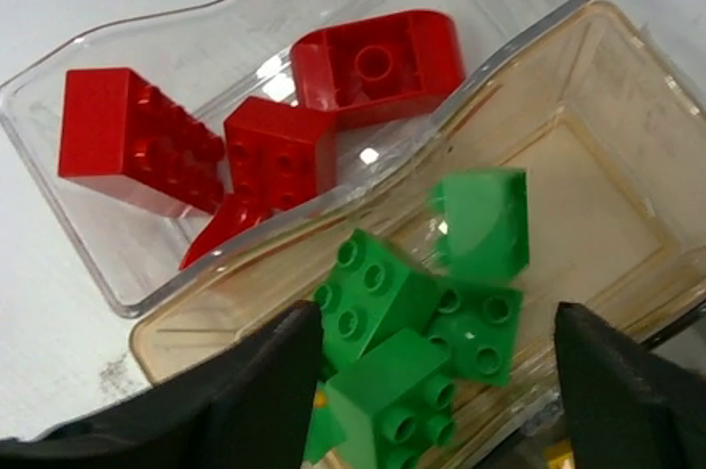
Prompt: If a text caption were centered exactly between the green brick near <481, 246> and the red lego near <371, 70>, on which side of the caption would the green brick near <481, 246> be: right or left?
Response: right

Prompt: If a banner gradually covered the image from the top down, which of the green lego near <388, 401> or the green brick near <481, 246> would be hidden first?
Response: the green brick

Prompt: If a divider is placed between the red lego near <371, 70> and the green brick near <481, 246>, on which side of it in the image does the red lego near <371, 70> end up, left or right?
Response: left

